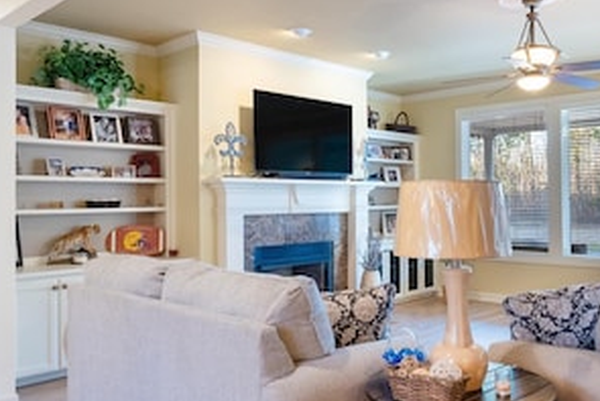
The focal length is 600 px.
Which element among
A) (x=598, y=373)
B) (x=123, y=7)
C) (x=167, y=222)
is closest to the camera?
(x=598, y=373)

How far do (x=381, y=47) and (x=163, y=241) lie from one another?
8.40 feet

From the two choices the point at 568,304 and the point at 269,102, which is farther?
the point at 269,102

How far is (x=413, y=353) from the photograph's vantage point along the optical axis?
2.01 metres

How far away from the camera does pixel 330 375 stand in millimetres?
2077

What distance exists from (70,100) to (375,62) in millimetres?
2816

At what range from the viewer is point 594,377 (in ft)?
6.74

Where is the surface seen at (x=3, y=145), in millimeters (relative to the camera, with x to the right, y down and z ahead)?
(-1705, -318, 3725)

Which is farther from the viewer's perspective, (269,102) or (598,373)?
(269,102)

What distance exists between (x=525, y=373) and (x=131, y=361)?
163 cm

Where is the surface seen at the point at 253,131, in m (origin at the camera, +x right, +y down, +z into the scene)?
(-0.39, -0.61, 5.42)

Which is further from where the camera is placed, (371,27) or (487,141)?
(487,141)

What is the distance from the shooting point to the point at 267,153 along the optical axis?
210 inches

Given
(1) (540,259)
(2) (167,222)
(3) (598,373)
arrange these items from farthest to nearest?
(1) (540,259)
(2) (167,222)
(3) (598,373)

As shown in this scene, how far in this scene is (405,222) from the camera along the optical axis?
193 centimetres

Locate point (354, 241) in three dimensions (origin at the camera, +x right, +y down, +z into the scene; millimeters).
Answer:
(588, 421, 6197)

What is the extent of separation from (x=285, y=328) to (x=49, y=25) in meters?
3.80

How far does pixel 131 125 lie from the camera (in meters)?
5.23

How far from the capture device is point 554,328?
225cm

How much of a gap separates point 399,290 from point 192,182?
10.2ft

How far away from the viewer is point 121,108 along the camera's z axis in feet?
16.5

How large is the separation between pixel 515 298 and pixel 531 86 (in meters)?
2.25

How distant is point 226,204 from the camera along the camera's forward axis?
16.5 ft
